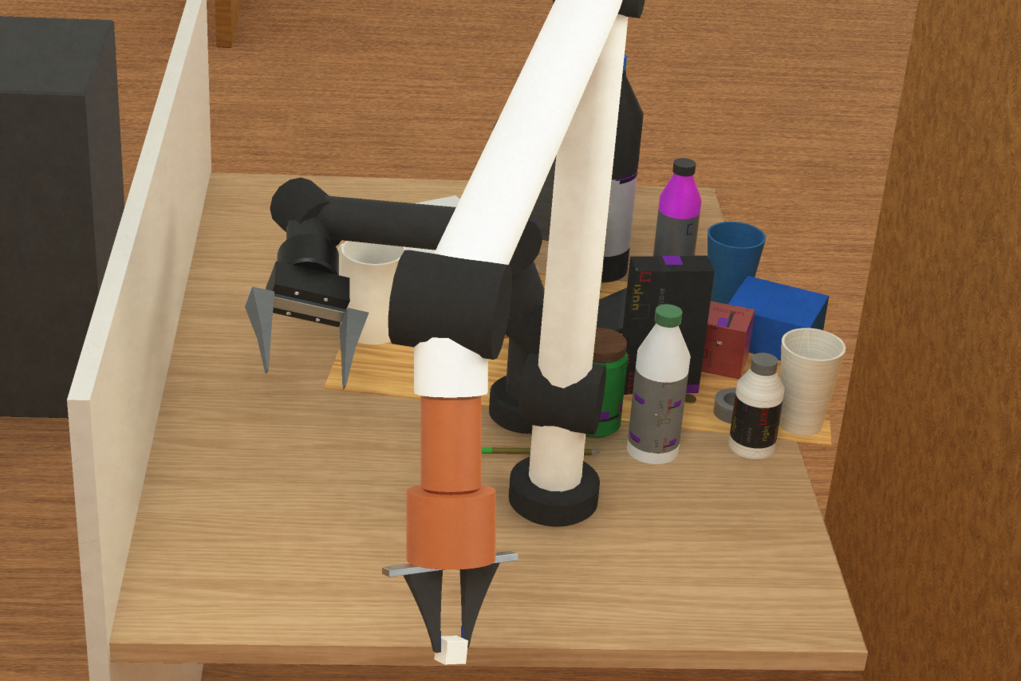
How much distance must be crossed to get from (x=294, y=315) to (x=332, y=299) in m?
0.05

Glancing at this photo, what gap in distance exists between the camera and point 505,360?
2261 millimetres

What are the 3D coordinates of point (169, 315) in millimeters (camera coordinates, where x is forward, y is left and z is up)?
(2202, 416, 31)

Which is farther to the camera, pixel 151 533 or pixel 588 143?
pixel 151 533

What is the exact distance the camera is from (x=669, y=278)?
2131 mm

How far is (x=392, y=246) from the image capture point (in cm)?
228.5

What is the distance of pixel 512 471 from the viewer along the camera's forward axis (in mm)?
1999

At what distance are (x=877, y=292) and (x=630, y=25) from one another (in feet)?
8.48

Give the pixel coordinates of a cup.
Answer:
[808, 378]

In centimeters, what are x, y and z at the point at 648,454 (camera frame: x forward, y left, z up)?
(208.1, -15.9, -13.2)

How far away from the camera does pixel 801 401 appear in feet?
6.97

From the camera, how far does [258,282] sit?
240.0 cm

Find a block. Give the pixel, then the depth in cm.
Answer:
(452, 651), 143.3 cm

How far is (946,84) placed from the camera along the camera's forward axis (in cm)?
246.7

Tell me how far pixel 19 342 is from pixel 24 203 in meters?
0.28

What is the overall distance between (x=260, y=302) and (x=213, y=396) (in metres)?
0.22

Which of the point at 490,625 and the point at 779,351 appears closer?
the point at 490,625

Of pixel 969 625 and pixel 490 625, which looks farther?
pixel 969 625

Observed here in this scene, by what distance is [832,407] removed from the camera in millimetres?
3491
